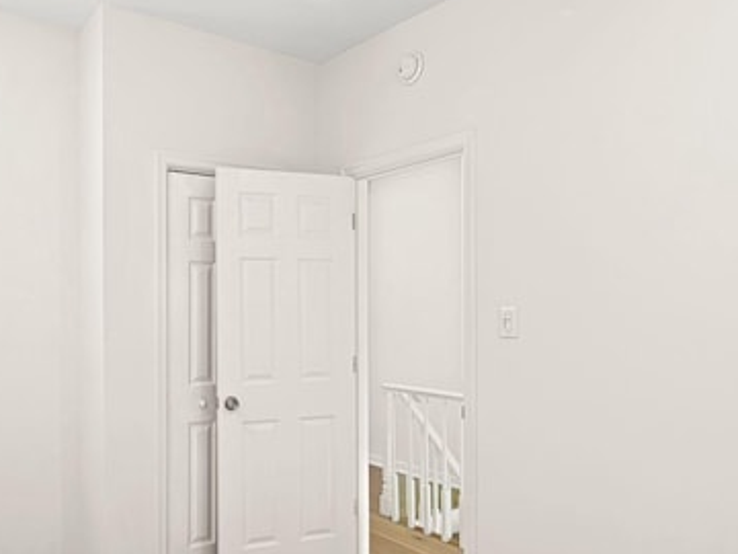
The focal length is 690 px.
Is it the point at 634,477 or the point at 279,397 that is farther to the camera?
the point at 279,397

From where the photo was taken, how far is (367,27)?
335 centimetres

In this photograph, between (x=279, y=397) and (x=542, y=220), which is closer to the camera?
(x=542, y=220)

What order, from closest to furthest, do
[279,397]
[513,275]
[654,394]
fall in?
[654,394] < [513,275] < [279,397]

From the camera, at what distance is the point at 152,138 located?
10.2 feet

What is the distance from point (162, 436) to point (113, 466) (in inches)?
10.5

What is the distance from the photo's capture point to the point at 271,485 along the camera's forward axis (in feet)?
10.7

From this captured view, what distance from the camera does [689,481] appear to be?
7.43ft

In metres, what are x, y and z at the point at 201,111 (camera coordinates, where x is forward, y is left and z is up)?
(3.29, 0.81, 0.80)

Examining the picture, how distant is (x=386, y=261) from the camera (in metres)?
6.08

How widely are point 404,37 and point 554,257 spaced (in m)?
1.31

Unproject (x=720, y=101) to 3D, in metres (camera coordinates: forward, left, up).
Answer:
(2.25, -1.02, 0.51)

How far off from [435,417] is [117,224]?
3095 millimetres

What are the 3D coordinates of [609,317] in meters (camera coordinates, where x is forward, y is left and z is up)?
(2.48, -0.80, -0.14)

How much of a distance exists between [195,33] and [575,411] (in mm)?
2376

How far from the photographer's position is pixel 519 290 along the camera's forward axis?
108 inches

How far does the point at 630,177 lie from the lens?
8.05ft

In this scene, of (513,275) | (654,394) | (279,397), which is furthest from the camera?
(279,397)

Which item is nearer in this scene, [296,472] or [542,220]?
[542,220]

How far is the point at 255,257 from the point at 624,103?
1642 millimetres

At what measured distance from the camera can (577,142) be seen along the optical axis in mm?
2599

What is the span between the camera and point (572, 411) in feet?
8.44

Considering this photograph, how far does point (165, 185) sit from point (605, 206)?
1.85 metres
